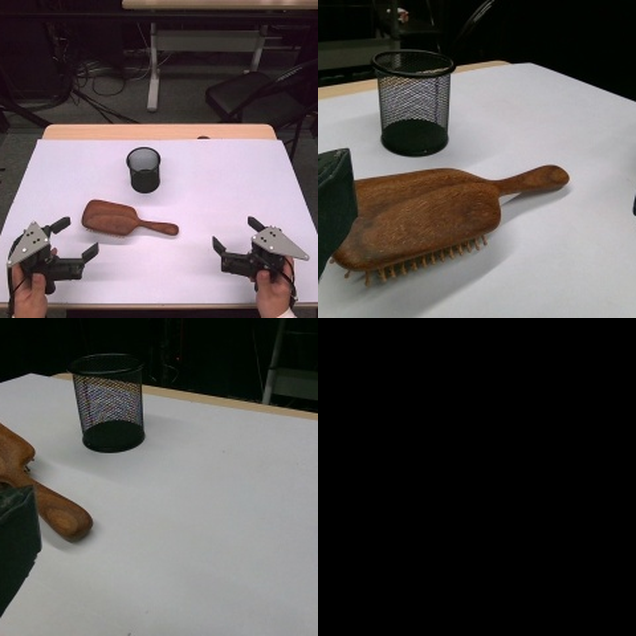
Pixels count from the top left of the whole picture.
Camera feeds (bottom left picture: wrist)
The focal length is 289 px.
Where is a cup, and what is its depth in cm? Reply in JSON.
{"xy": [109, 400], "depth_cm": 31.9}
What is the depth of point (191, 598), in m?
0.194
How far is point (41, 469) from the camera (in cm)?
32.8
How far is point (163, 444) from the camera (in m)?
0.369
